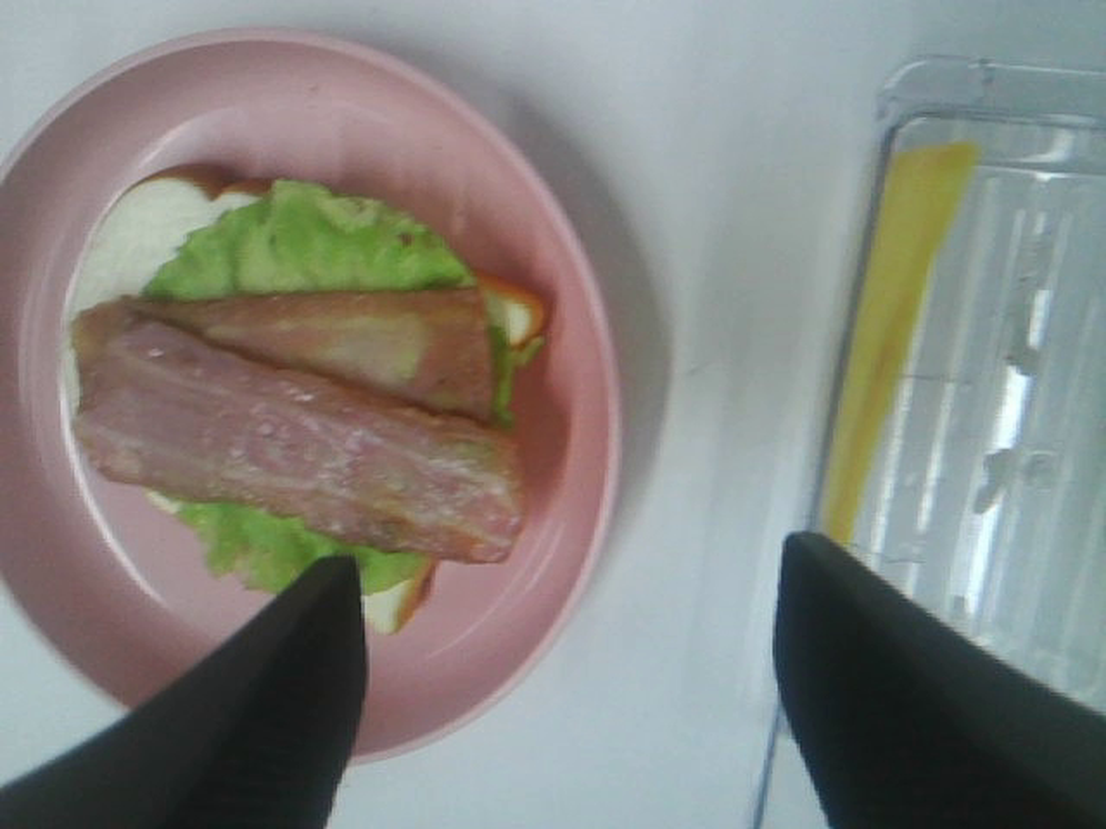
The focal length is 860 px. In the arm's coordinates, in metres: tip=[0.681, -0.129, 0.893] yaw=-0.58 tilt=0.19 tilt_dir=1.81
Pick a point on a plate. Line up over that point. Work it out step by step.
Plate: pixel (109, 577)
Where the gripper would land: (621, 423)
Offset right in the image ≈ -0.164 m
Offset up in the image ≈ -0.065 m
Image right, in the arm's axes = (cos(yaw), sin(yaw)) = (cos(-0.58), sin(-0.58)) = (0.836, -0.548)
Image up, in the arm's axes = (-sin(yaw), cos(yaw)) = (0.548, 0.836)
Move = offset right × image right + offset up × image up = -0.164 × (0.836, -0.548) + (-0.065) × (0.548, 0.836) = (-0.173, 0.036) m
New position = tip + move = (0.681, -0.129) + (-0.173, 0.036) = (0.508, -0.093) m
Length of the move = √((-0.173)² + 0.036²) = 0.177 m
Lined up before moving (within 0.02 m)? 0.177 ≥ 0.02, so no
